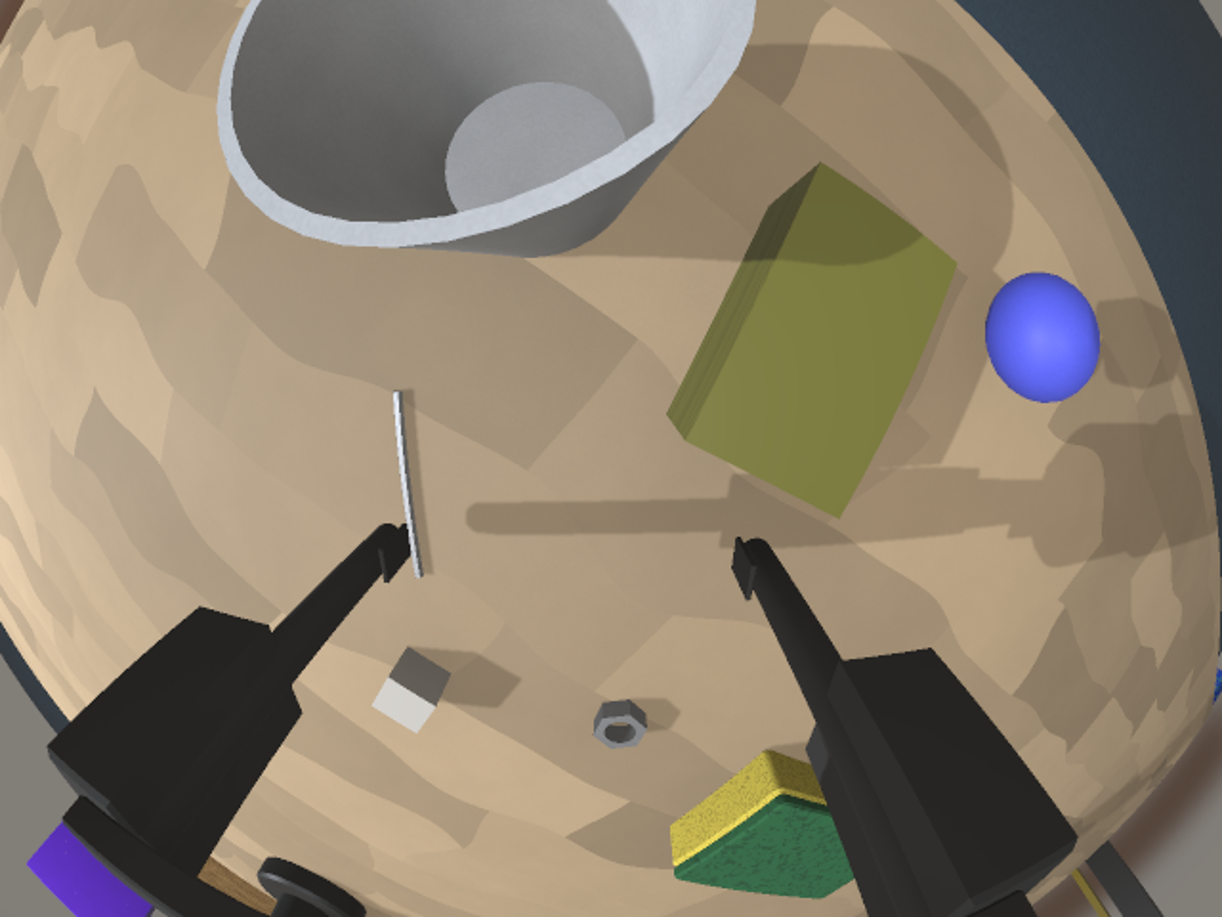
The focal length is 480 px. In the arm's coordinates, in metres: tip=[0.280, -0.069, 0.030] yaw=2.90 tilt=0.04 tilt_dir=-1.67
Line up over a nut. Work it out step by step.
Nut: pixel (619, 732)
Spot straight below the gripper: (572, 528)
Gap right in the picture ≈ 0.016 m
Gap up in the picture ≈ -0.078 m
Picture right, in the arm's axes = (cos(yaw), sin(yaw)) = (cos(2.90), sin(2.90)) = (-0.971, 0.239)
Picture up, in the arm's axes = (-sin(yaw), cos(yaw)) = (-0.239, -0.971)
Move = gap right × picture right + gap up × picture up = 0.016 × (-0.971, 0.239) + (-0.078) × (-0.239, -0.971) = (0.003, 0.080) m
Target = tip + move = (0.280, -0.069) + (0.003, 0.080) = (0.283, 0.011) m
Length of the move = √(0.003² + 0.080²) = 0.080 m
Lined up before moving (within 0.02 m)? 0.080 ≥ 0.02, so no
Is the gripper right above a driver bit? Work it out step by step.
Driver bit: pixel (407, 482)
Spot straight below the gripper: (572, 528)
Gap right in the picture ≈ -0.048 m
Gap up in the picture ≈ 0.012 m
Picture right, in the arm's axes = (cos(yaw), sin(yaw)) = (cos(2.90), sin(2.90)) = (-0.971, 0.239)
Picture up, in the arm's axes = (-sin(yaw), cos(yaw)) = (-0.239, -0.971)
Move = gap right × picture right + gap up × picture up = -0.048 × (-0.971, 0.239) + 0.012 × (-0.239, -0.971) = (0.044, -0.023) m
Target = tip + move = (0.280, -0.069) + (0.044, -0.023) = (0.324, -0.092) m
Length of the move = √(0.044² + (-0.023)²) = 0.050 m
Lined up (within 0.02 m)? 0.050 ≥ 0.02, so no
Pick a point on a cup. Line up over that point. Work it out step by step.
Cup: pixel (466, 113)
Spot straight below the gripper: (572, 528)
Gap right in the picture ≈ -0.032 m
Gap up in the picture ≈ 0.117 m
Picture right, in the arm's axes = (cos(yaw), sin(yaw)) = (cos(2.90), sin(2.90)) = (-0.971, 0.239)
Picture up, in the arm's axes = (-sin(yaw), cos(yaw)) = (-0.239, -0.971)
Move = gap right × picture right + gap up × picture up = -0.032 × (-0.971, 0.239) + 0.117 × (-0.239, -0.971) = (0.003, -0.121) m
Target = tip + move = (0.280, -0.069) + (0.003, -0.121) = (0.283, -0.190) m
Length of the move = √(0.003² + (-0.121)²) = 0.121 m
Lined up before moving (within 0.02 m)? 0.121 ≥ 0.02, so no
